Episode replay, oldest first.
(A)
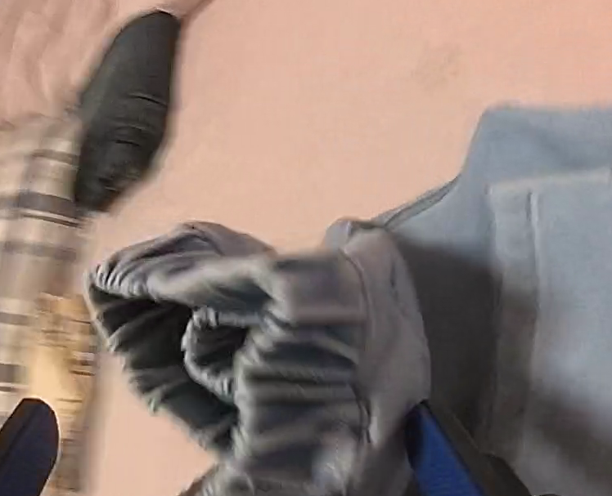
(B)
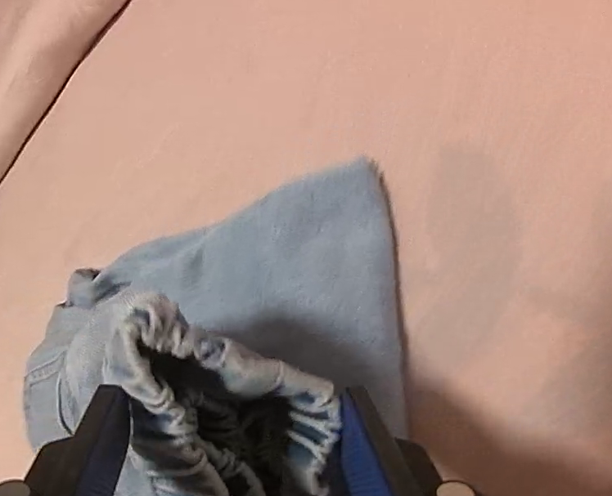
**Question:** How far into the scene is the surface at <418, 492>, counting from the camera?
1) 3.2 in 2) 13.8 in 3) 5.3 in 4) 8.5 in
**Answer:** 1) 3.2 in

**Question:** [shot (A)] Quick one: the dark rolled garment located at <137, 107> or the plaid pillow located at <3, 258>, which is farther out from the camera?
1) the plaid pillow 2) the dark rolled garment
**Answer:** 1) the plaid pillow

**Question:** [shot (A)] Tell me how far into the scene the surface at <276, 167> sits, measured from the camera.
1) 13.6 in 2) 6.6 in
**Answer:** 1) 13.6 in

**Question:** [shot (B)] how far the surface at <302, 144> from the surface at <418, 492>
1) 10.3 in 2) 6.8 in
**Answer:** 2) 6.8 in

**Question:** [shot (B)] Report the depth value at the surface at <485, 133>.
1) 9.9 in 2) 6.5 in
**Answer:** 2) 6.5 in

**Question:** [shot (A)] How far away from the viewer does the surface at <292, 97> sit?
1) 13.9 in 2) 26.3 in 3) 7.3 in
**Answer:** 1) 13.9 in

